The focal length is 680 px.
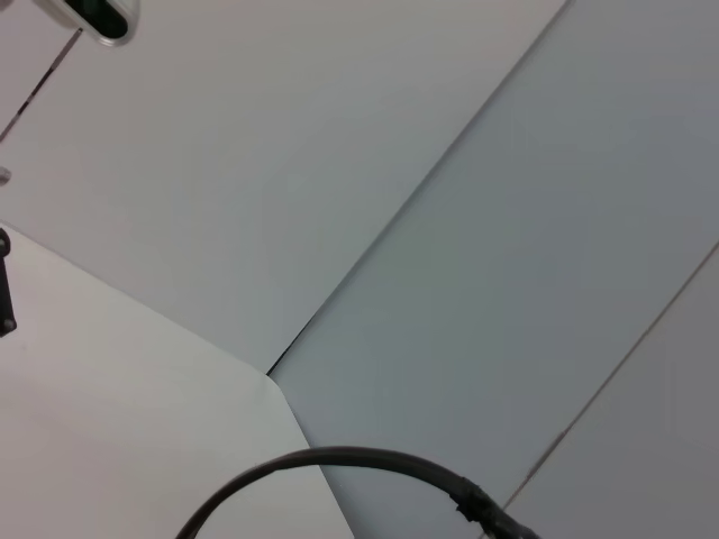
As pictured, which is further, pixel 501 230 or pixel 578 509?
pixel 501 230

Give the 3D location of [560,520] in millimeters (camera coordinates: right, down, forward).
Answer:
(146, 189, 521)

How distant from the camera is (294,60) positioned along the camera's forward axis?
0.74 meters

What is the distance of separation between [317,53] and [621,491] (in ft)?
1.72

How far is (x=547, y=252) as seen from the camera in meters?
0.66

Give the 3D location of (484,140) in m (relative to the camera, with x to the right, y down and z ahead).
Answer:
(0.139, -0.154, 0.803)

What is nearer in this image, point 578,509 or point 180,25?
point 578,509

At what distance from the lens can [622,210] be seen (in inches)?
24.35

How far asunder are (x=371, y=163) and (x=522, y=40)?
231 millimetres

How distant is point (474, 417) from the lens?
626mm

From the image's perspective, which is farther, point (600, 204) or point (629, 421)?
point (600, 204)

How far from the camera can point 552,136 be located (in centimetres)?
72.6

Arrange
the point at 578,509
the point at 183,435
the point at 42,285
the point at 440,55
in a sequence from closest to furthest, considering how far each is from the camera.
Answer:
the point at 578,509, the point at 183,435, the point at 42,285, the point at 440,55

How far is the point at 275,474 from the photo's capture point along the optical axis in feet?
2.09

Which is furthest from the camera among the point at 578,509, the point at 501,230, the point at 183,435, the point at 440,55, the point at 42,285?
the point at 440,55

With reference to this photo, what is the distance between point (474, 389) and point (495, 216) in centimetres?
19.6

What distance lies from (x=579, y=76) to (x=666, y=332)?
329 millimetres

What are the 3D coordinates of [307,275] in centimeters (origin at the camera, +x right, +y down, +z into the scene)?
(-7.4, 0.6, 84.3)

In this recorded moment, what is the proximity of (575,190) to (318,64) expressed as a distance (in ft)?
1.01

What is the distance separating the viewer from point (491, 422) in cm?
61.0

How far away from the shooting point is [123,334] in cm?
66.9

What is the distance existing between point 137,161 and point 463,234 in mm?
360

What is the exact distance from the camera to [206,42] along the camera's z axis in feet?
2.31
